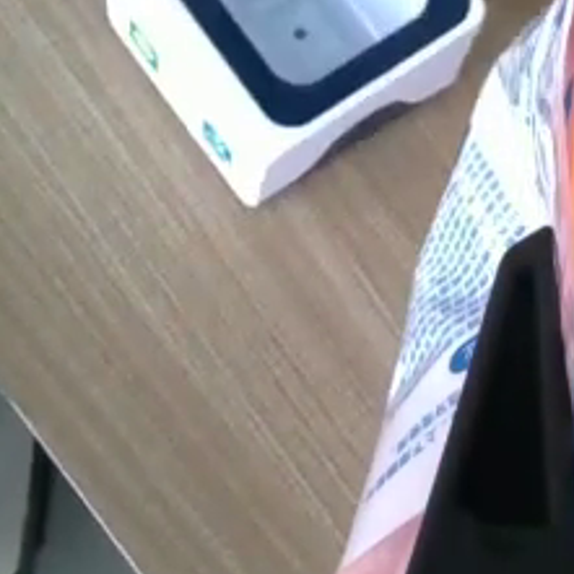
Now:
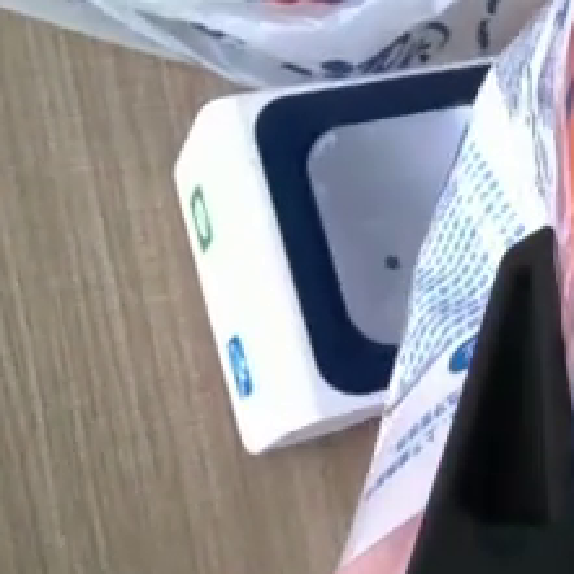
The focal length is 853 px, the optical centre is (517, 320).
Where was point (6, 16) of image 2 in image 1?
out of view
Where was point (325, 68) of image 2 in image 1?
out of view
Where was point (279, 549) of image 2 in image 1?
[300, 269]
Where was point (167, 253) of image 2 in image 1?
[131, 85]
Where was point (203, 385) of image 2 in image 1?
[198, 172]
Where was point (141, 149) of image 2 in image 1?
[78, 13]
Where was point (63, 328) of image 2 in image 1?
[83, 163]
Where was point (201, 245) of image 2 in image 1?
[152, 66]
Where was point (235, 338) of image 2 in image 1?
[205, 124]
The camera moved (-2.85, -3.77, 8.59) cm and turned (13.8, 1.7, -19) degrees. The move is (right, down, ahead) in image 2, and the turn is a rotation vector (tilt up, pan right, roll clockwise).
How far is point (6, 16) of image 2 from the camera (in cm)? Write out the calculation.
Match in image 1: out of view, so can't triangulate
Depth ~ 25.7 cm
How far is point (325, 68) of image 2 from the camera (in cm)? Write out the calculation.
Match in image 1: out of view, so can't triangulate
Depth ~ 23.1 cm
